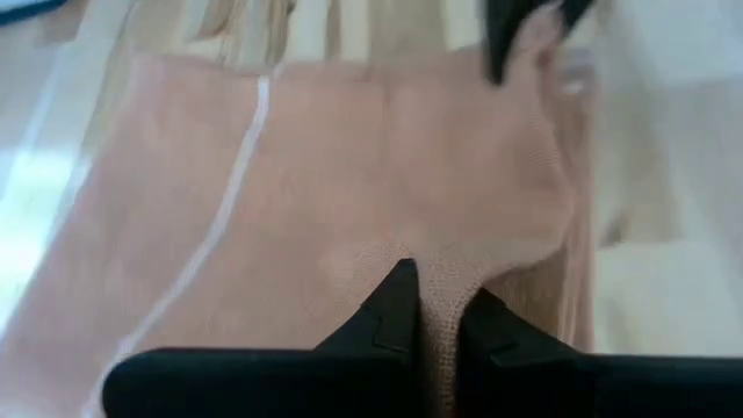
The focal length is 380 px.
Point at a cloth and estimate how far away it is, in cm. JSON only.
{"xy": [236, 232], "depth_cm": 18.9}
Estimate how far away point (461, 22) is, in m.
0.216
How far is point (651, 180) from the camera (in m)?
0.163
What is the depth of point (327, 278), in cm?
17.2
